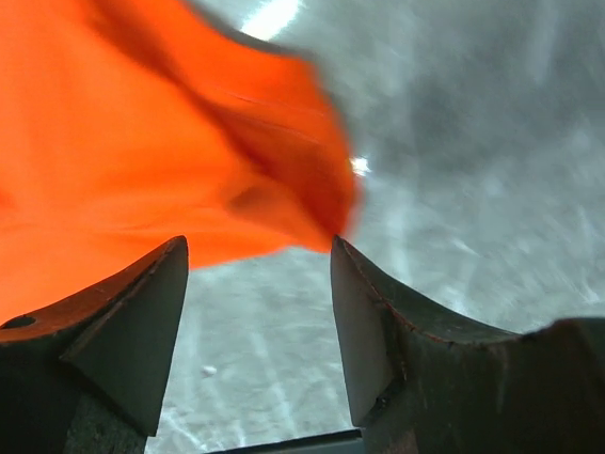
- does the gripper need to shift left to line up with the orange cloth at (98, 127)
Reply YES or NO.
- YES
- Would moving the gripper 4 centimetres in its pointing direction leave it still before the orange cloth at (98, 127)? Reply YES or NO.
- YES
